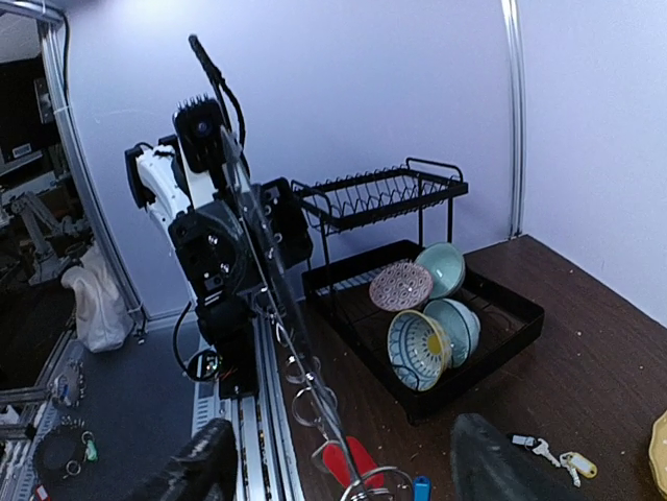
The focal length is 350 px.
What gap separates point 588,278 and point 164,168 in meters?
0.84

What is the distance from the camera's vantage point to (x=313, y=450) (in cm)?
44.1

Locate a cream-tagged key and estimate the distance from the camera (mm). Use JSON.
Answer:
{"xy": [573, 461], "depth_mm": 331}

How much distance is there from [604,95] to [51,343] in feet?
4.71

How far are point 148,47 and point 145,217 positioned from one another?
35.2 cm

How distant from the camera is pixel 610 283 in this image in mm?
614

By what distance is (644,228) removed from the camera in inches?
19.71

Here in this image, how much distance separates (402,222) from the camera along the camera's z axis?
828 mm

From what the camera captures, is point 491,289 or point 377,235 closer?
point 491,289

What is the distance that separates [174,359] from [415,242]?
60.8cm

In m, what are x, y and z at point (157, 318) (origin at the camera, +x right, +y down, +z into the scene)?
(-0.433, 0.170, 0.766)

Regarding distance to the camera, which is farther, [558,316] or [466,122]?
[466,122]

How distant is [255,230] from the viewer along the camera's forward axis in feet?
0.61

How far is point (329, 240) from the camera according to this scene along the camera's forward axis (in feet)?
2.61

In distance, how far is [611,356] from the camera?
1.511 ft

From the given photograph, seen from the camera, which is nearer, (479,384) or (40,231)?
(479,384)

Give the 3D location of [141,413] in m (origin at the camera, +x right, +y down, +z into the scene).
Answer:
(-0.348, 0.292, 0.512)

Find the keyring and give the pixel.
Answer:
(542,449)

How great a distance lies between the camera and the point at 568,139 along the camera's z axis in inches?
25.56
